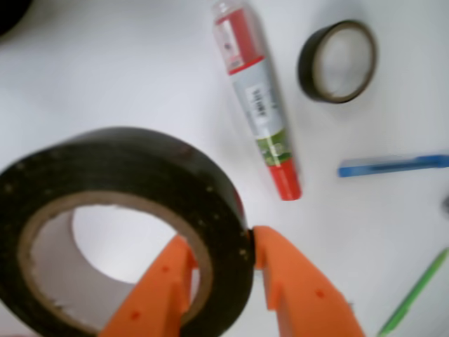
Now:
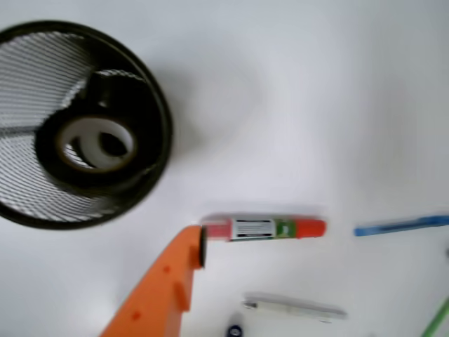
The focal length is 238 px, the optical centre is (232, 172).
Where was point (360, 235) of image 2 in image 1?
[346, 176]
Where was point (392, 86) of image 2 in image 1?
out of view
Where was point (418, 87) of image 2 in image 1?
out of view
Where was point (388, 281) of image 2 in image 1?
[373, 237]
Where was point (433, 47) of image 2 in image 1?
out of view
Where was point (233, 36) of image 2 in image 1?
out of view
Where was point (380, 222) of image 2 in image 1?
[371, 160]
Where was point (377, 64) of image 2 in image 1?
out of view
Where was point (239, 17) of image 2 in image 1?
out of view
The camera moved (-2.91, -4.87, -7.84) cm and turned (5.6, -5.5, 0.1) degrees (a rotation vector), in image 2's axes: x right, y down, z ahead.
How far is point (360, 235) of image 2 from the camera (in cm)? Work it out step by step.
Same point in image 1: (346, 176)
Lens distortion: small
With the camera's turn undone = (346, 176) rotated by (-5.6, 5.5, -0.1) degrees = (376, 200)
Parallax in y = 200 - 235 = -35 px
Pixels from centre = 200 - 172 = 28 px
Depth = (focal length × move down - pixels from centre × move ahead) / parallax = (238 × (-4.87) - 28 × (-7.84)) / (-35) = (-1159.06 - (-219.52)) / (-35) = -939.54 / (-35) = 26.8 cm
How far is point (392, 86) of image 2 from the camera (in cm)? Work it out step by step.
Same point in image 1: out of view, so can't triangulate
Depth by eye ≈ 23.6 cm
